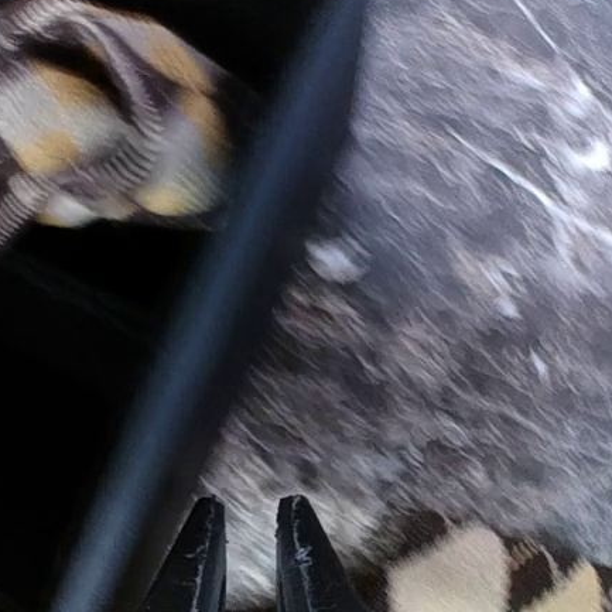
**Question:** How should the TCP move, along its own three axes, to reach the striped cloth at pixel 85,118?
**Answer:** Left by 0.033 metres; up by 0.077 metres; forward by 0.031 metres.

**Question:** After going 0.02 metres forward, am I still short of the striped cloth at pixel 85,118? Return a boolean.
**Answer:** True

